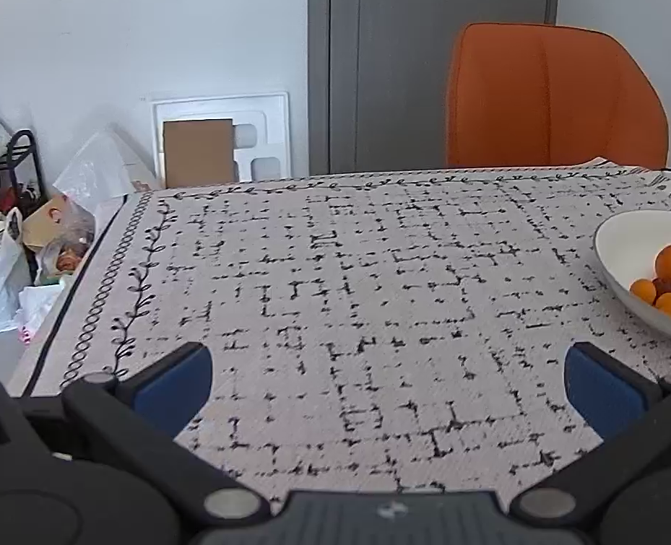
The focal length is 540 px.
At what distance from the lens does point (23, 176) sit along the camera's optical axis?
1.692 meters

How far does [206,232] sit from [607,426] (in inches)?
18.13

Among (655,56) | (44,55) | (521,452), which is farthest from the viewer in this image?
(44,55)

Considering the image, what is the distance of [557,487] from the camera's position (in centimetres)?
6.3

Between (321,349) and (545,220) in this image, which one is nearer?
(321,349)

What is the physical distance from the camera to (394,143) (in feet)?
6.096

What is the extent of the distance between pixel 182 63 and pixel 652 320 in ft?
5.425

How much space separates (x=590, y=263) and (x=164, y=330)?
0.371 meters

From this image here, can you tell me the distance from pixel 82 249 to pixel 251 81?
0.797 meters

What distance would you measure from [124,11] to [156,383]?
1.778 m

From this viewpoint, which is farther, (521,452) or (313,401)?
(313,401)

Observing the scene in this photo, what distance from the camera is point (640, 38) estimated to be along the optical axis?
1.236 m

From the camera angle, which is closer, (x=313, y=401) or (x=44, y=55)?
(x=313, y=401)

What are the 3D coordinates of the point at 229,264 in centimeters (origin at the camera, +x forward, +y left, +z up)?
(46.7, 9.3, 0.6)

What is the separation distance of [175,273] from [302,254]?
115 mm

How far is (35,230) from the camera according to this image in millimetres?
1572

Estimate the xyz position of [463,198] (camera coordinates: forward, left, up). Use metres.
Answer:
(0.570, -0.139, 0.080)

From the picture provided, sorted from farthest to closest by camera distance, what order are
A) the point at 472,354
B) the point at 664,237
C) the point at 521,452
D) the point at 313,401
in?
the point at 664,237, the point at 472,354, the point at 313,401, the point at 521,452

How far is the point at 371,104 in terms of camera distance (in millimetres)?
1777

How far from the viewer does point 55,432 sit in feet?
0.284

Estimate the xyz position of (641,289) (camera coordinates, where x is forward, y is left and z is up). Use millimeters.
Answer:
(380, -242, -18)

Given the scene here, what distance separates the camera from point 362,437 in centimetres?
30.8

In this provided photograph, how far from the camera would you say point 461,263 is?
45.6 cm
